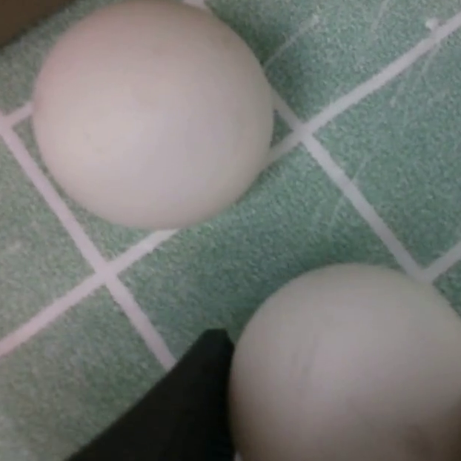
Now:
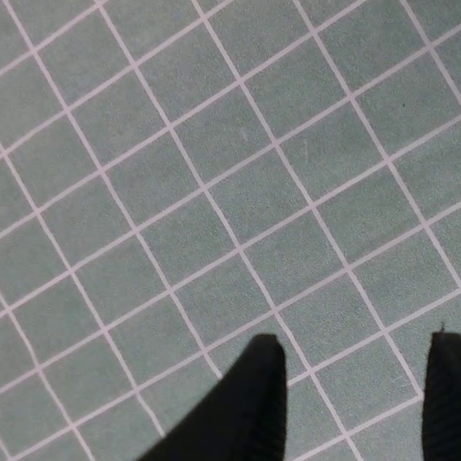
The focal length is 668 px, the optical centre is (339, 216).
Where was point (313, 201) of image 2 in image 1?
out of view
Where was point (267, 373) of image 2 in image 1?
on the gripper
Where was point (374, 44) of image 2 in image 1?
out of view
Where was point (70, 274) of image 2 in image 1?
out of view
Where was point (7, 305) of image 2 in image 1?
out of view
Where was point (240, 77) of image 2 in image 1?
out of view
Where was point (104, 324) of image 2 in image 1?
out of view
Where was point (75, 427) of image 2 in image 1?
out of view
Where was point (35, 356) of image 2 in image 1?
out of view
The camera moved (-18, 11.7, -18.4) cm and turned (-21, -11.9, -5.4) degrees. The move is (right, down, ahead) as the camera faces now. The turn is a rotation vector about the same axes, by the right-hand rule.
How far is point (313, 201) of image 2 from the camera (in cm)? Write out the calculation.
Match in image 1: out of view, so can't triangulate
Estimated depth ≈ 36.1 cm
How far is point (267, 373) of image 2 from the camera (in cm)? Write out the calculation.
Match in image 1: it moves with the camera, so can't triangulate
Estimated depth ≈ 9.8 cm
